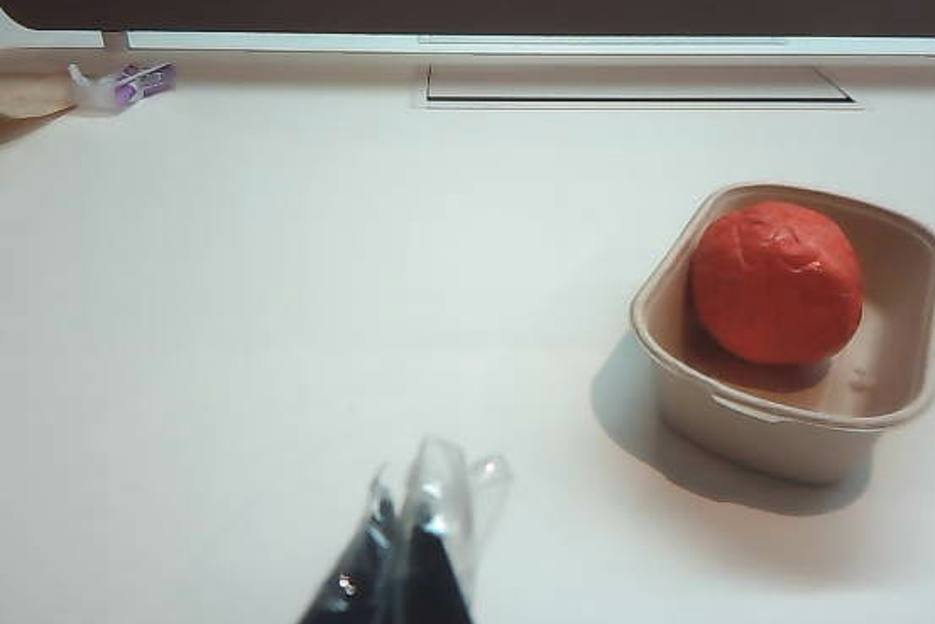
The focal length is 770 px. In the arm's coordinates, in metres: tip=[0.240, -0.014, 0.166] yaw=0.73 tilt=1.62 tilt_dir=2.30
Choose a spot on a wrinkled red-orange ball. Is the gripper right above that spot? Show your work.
Wrinkled red-orange ball: at (776, 283)
Spot straight below the gripper: below the picture
Error right in the picture ≈ 0.134 m
Error up in the picture ≈ 0.211 m
Picture right, in the arm's axes = (cos(yaw), sin(yaw)) = (cos(0.73), sin(0.73)) = (0.745, 0.667)
Picture up, in the arm's axes = (-sin(yaw), cos(yaw)) = (-0.667, 0.745)
Move = error right × picture right + error up × picture up = 0.134 × (0.745, 0.667) + 0.211 × (-0.667, 0.745) = (-0.041, 0.247) m
Target = tip + move = (0.240, -0.014) + (-0.041, 0.247) = (0.199, 0.233) m
Length of the move = √((-0.041)² + 0.247²) = 0.250 m
Lined up (within 0.02 m)? 0.250 ≥ 0.02, so no
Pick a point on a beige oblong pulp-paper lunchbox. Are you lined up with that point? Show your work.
Beige oblong pulp-paper lunchbox: at (798, 425)
Spot straight below the gripper: below the picture
Error right in the picture ≈ 0.120 m
Error up in the picture ≈ 0.141 m
Picture right, in the arm's axes = (cos(yaw), sin(yaw)) = (cos(0.73), sin(0.73)) = (0.745, 0.667)
Picture up, in the arm's axes = (-sin(yaw), cos(yaw)) = (-0.667, 0.745)
Move = error right × picture right + error up × picture up = 0.120 × (0.745, 0.667) + 0.141 × (-0.667, 0.745) = (-0.005, 0.185) m
Target = tip + move = (0.240, -0.014) + (-0.005, 0.185) = (0.235, 0.171) m
Length of the move = √((-0.005)² + 0.185²) = 0.185 m
Lined up (within 0.02 m)? 0.185 ≥ 0.02, so no
